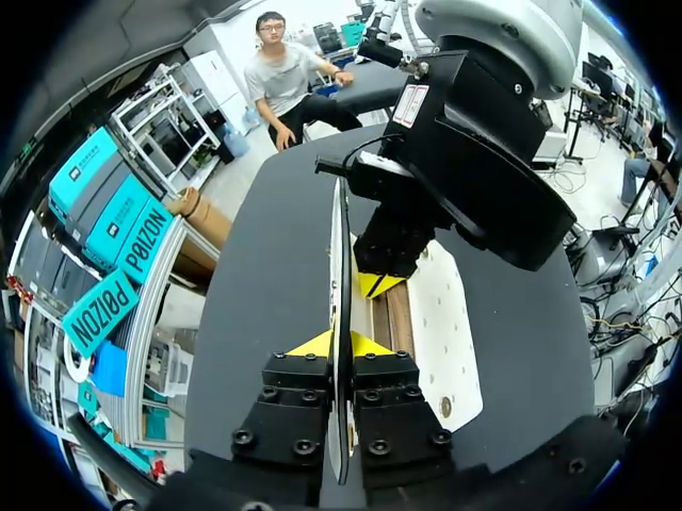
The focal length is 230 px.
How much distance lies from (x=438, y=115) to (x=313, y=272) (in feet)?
1.062

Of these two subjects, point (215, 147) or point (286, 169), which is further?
point (215, 147)

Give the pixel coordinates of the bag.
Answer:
(442, 320)

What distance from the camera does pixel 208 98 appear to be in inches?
100.01

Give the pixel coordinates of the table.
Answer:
(268,267)

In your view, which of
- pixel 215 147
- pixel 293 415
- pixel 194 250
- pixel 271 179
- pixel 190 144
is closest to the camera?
pixel 293 415

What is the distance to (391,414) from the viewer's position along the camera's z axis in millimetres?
59

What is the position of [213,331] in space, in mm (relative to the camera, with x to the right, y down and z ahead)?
(-248, 153, 372)

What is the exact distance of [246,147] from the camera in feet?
9.664

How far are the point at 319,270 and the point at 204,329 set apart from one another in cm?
27.7

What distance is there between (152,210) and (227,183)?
214.0cm

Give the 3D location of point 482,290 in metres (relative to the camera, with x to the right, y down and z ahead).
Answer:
(0.192, 0.050, 0.260)

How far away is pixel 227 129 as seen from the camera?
275.9 centimetres

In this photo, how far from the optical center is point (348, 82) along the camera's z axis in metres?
0.954

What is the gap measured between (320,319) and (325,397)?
0.253 meters

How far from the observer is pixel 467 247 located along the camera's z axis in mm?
301

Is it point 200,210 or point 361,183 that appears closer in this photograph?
point 361,183

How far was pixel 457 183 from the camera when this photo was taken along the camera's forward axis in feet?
0.215

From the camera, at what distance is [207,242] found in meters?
0.938
